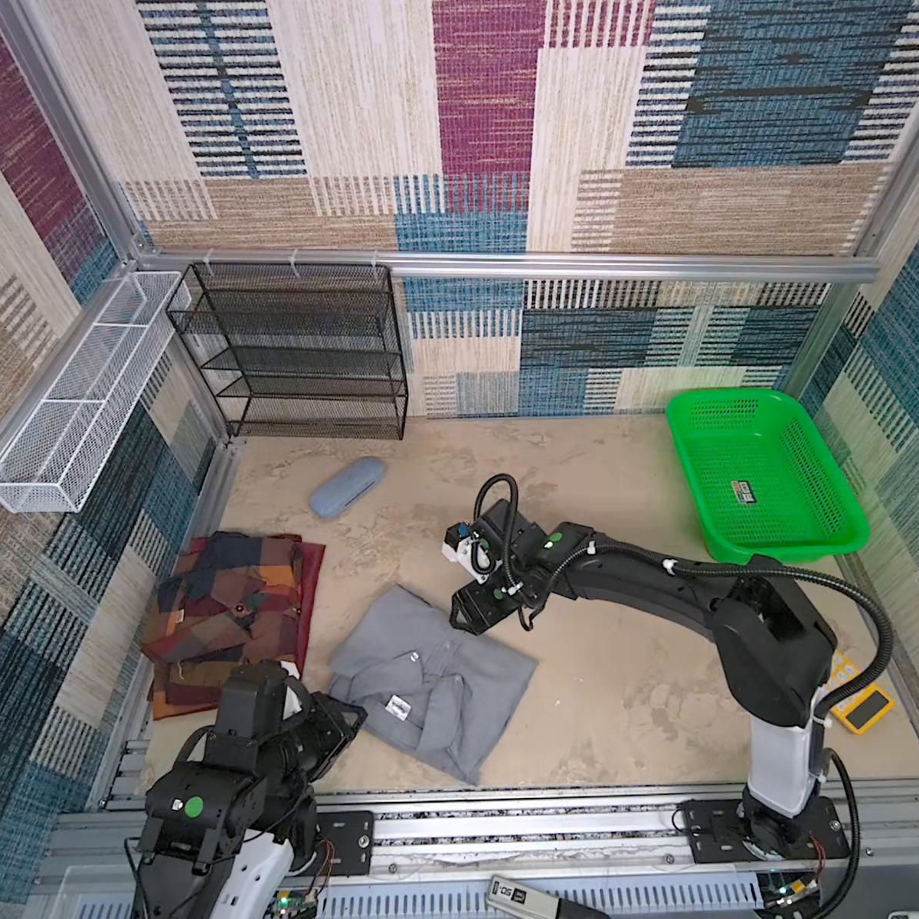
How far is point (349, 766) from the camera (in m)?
0.82
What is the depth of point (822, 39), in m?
0.75
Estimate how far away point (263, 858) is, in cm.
61.5
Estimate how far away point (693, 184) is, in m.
0.90
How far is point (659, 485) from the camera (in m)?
1.13
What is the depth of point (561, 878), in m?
0.73
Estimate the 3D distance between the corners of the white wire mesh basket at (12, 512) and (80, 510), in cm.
7.3
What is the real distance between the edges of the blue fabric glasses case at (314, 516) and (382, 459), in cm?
17.6
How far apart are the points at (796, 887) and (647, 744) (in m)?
0.23
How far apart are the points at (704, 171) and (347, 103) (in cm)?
53.0
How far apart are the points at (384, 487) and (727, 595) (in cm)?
74.2
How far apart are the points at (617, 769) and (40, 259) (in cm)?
103.3
